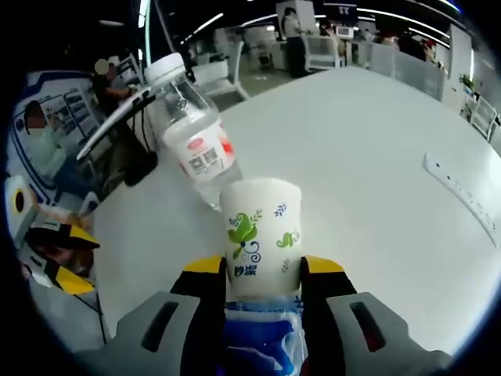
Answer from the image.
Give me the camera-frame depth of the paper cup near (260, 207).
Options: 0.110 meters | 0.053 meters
0.110 meters
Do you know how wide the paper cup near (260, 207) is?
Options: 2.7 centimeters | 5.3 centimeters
5.3 centimeters
